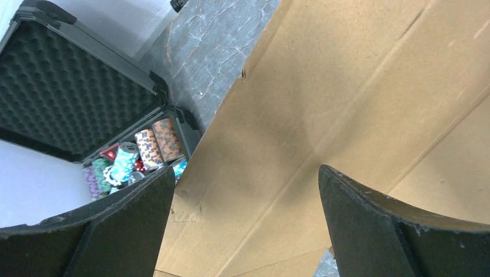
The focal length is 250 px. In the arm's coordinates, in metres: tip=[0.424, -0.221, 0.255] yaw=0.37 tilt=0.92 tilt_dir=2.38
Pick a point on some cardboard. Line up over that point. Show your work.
Cardboard: pixel (366, 79)
Where the gripper would land: (245, 170)
Gap right in the image ≈ 0.063 m
Gap up in the image ≈ 0.053 m
Image right, in the arm's axes = (cos(yaw), sin(yaw)) = (cos(0.37), sin(0.37)) = (0.932, 0.362)
Image up, in the arm's axes = (-sin(yaw), cos(yaw)) = (-0.362, 0.932)
Move = gap right × image right + gap up × image up = 0.063 × (0.932, 0.362) + 0.053 × (-0.362, 0.932) = (0.040, 0.072) m
Target = tip + move = (0.424, -0.221) + (0.040, 0.072) = (0.464, -0.149) m
Length of the move = √(0.040² + 0.072²) = 0.082 m
Lined up before the move (within 0.02 m)? 0.082 ≥ 0.02, so no
